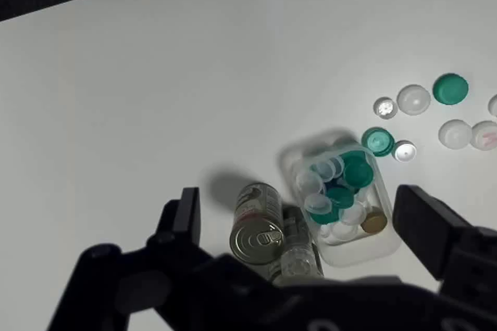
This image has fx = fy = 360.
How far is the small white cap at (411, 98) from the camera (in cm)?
49.5
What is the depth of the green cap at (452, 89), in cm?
48.0
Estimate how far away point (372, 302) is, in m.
0.083
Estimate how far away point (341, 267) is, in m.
0.547
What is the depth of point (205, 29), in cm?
48.2
